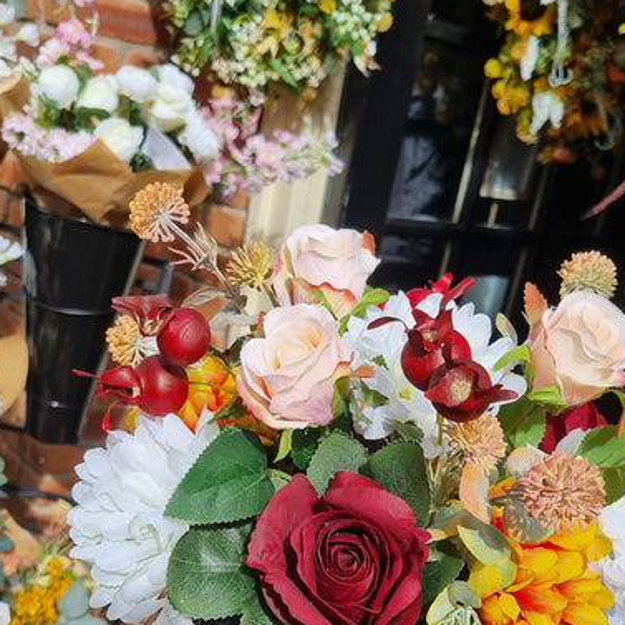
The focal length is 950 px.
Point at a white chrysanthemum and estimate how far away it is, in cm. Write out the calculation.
Location: (135, 519)
Opposite edges: (126, 622), (146, 416)
Size in pixels = sqrt((146 - 126)^2 + (622 - 416)^2) = 207 px
Physical size: about 10.0 cm
Depth = focal length * physical size / size in pixels = 950 * 10.0 / 207 = 45.9 cm
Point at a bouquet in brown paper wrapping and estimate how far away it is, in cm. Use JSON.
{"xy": [101, 108], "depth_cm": 87.6}
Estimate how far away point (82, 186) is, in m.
0.865
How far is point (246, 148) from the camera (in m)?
1.046
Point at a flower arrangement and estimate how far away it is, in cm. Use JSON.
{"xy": [373, 473], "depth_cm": 44.8}
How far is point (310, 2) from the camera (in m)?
0.961
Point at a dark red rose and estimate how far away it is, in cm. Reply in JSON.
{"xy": [340, 569], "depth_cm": 41.7}
